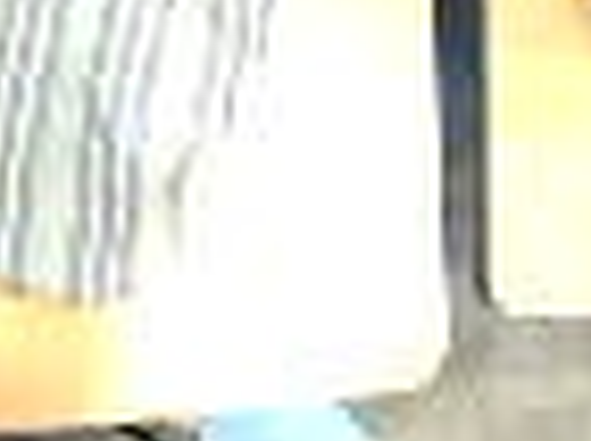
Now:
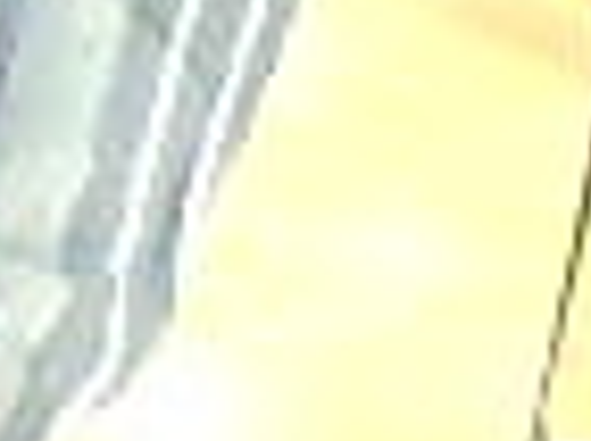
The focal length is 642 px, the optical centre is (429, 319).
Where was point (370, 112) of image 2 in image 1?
[294, 124]
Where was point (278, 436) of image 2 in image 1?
[279, 283]
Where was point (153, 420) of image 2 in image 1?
[217, 277]
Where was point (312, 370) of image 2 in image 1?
[290, 249]
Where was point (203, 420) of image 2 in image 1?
[240, 276]
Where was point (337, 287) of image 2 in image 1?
[295, 208]
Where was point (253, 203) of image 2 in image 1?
[246, 176]
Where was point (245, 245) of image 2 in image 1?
[245, 194]
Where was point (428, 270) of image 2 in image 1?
[345, 193]
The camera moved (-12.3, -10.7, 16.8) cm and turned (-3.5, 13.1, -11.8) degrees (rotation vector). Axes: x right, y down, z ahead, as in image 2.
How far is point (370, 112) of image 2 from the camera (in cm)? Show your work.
In image 1: (294, 124)
Lens distortion: too large to triangulate
Depth ≈ 18.7 cm
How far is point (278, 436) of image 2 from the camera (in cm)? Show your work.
In image 1: (279, 283)
Lens distortion: small
Without the rotation = (279, 283) rotated by (3.5, -13.1, 11.8) degrees = (128, 190)
Parallax in y = 190 - 436 = -246 px
Pixels from centre = 190 - 319 = -129 px
Depth = (focal length × move down - pixels from centre × move ahead) / parallax = (642 × (-10.7) - (-129) × 16.8) / (-246) = (-6869.4 - (-2167.2)) / (-246) = -4702.2 / (-246) = 19.1 cm
